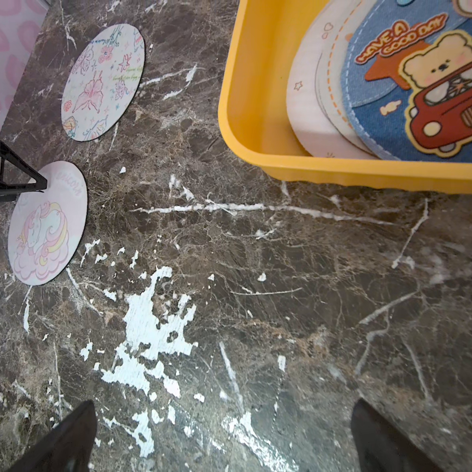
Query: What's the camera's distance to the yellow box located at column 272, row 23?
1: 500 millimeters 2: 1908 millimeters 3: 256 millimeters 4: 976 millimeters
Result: 3
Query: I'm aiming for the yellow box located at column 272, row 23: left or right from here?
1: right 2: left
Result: 1
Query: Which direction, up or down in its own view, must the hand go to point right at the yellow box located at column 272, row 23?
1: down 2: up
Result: 2
